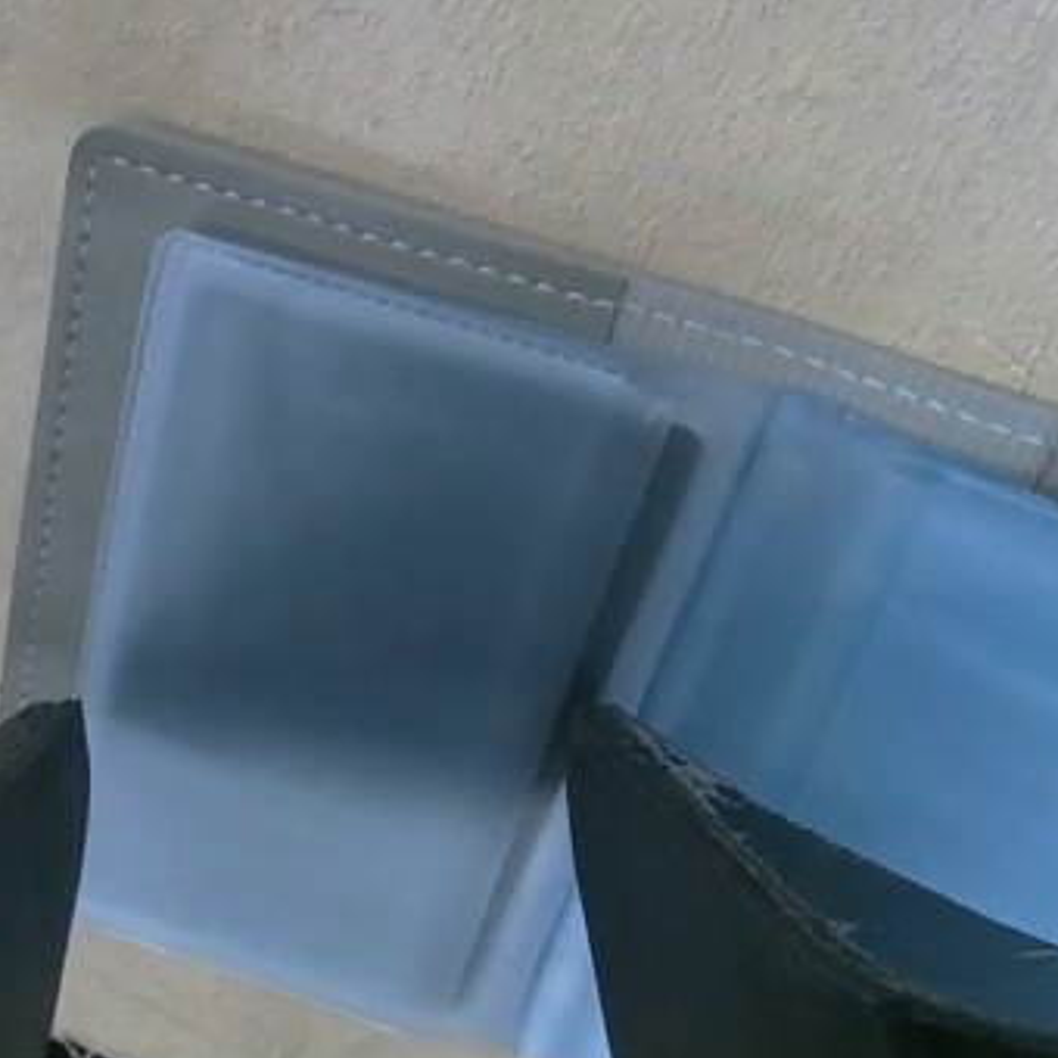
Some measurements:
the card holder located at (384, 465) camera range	0.139 m
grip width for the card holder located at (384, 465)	0.054 m
